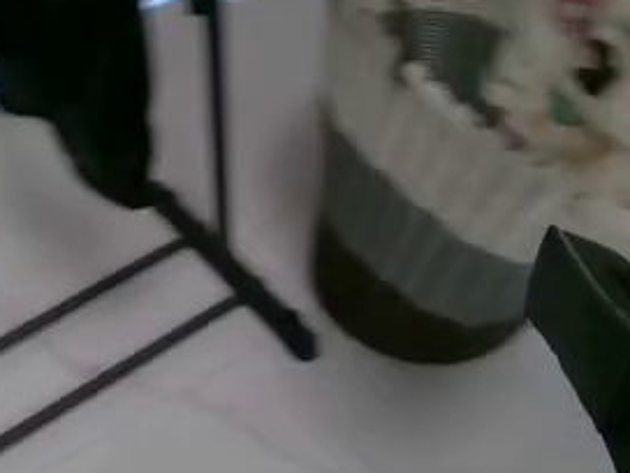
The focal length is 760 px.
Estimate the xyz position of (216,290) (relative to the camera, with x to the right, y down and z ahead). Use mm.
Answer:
(-146, 81, 1108)

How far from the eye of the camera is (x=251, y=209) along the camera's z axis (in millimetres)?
1222

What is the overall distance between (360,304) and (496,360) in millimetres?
210

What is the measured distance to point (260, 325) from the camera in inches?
42.23

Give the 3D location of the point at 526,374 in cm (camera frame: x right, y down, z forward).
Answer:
(27.4, 18.4, 105.1)

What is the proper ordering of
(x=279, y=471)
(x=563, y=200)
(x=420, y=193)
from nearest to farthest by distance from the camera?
(x=563, y=200)
(x=420, y=193)
(x=279, y=471)

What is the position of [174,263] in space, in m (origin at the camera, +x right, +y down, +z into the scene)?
(-0.214, 0.041, 1.139)

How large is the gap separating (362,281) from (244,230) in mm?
290

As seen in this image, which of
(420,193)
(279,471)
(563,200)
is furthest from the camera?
(279,471)

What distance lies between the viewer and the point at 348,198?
90.2cm

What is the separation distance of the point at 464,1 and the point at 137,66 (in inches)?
20.72

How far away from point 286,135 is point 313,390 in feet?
1.672

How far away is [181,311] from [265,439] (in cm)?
23.2

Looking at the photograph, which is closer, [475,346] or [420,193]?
[420,193]

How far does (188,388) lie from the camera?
3.265 feet

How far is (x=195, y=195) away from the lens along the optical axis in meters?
1.239

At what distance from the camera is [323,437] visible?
0.965 meters

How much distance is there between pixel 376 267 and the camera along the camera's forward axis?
91.9 centimetres

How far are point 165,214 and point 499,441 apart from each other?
58.5cm

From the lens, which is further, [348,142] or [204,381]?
[204,381]

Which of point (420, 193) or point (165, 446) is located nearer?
point (420, 193)

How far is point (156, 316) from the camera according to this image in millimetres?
1069

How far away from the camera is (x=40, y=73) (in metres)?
0.703
